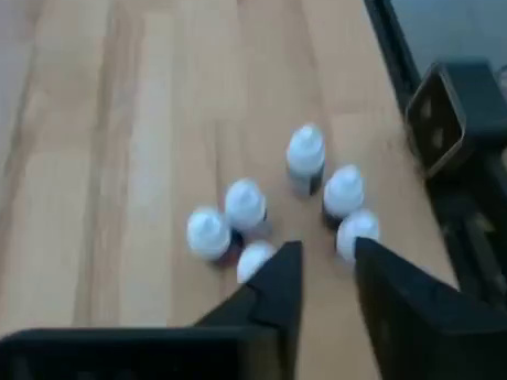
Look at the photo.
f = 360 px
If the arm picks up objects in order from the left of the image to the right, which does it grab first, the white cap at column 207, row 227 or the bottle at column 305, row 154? the white cap
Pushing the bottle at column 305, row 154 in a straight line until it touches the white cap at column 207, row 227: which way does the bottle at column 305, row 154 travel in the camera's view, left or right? left
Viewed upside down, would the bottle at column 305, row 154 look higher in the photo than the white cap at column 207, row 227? no
